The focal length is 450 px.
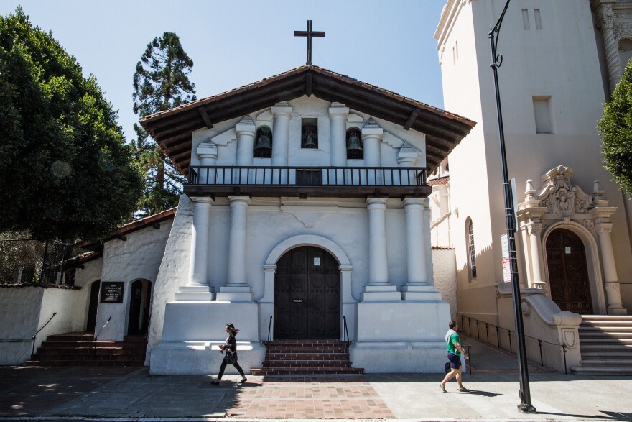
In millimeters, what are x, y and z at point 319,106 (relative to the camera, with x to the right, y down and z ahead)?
(104, -3360, 14344)

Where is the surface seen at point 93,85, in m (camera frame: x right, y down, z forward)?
(-6.09, -3.41, 12.22)

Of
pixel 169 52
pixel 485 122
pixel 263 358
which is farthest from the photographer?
pixel 169 52

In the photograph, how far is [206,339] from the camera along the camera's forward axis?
1194 centimetres

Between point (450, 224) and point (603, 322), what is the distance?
8824 mm

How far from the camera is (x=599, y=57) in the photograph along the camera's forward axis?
18391 mm

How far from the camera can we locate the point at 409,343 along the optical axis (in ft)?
39.3

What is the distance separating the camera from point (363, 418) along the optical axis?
303 inches

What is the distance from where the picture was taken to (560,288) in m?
15.7

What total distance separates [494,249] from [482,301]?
228 cm

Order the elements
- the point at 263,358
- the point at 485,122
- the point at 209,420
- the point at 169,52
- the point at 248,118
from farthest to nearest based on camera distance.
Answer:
the point at 169,52 > the point at 485,122 > the point at 248,118 > the point at 263,358 > the point at 209,420

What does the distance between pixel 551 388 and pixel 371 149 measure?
7834mm

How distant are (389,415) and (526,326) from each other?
7970 millimetres

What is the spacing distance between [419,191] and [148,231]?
9.36 metres

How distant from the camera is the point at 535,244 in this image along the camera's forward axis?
600 inches

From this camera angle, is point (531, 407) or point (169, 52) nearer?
point (531, 407)

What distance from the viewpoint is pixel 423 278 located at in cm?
1284

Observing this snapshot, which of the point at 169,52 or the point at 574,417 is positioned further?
the point at 169,52

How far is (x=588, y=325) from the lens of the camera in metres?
13.7

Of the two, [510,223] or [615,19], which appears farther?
[615,19]

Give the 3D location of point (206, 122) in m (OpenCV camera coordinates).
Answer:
(-3.31, -2.67, 13.52)

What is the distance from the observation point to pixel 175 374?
37.7ft

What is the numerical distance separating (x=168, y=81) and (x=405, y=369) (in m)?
21.1
